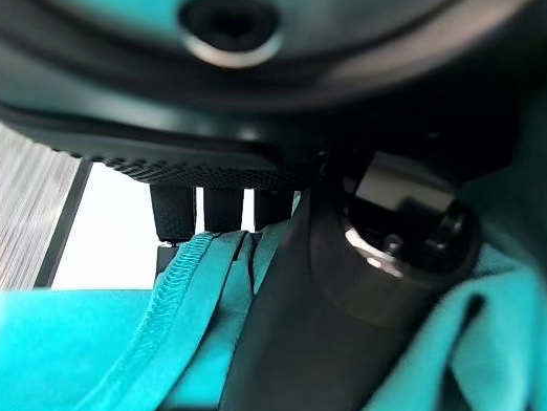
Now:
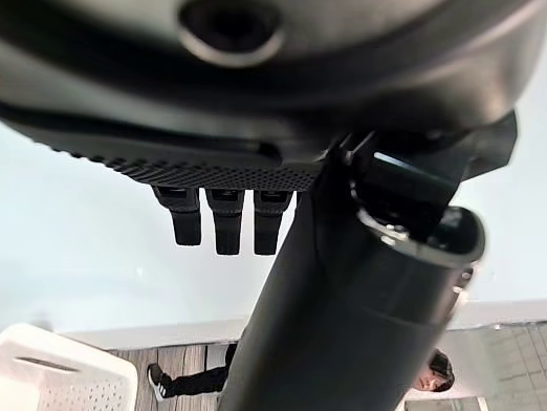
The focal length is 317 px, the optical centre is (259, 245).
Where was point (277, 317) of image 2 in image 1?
on the gripper
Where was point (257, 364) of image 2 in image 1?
on the gripper
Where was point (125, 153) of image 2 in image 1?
on the gripper
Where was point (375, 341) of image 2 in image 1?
on the gripper
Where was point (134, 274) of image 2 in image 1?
hidden
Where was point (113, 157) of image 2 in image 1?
on the gripper
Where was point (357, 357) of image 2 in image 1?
on the gripper
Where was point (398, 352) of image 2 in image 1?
on the gripper
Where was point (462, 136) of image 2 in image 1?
on the gripper
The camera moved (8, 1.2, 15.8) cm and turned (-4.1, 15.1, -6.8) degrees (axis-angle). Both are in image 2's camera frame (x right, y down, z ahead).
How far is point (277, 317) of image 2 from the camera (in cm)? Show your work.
Same point in image 1: it moves with the camera, so can't triangulate
Depth: about 7.1 cm
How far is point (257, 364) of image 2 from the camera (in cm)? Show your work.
Same point in image 1: it moves with the camera, so can't triangulate
Depth: about 7.5 cm
